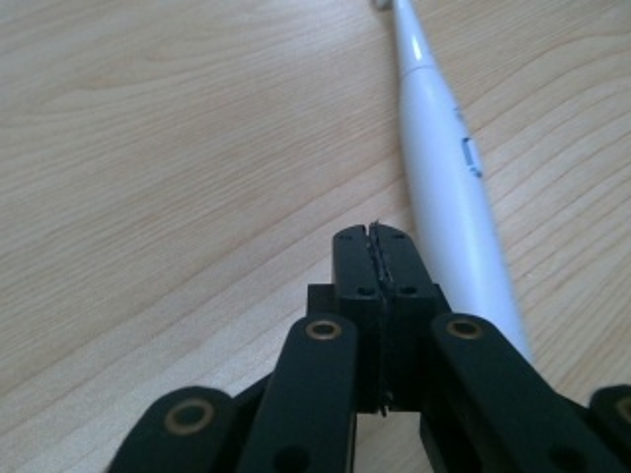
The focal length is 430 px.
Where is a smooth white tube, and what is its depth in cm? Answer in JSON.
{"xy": [458, 241], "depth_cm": 13.3}
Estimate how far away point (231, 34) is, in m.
0.195
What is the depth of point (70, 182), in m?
0.163
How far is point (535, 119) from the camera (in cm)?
17.5
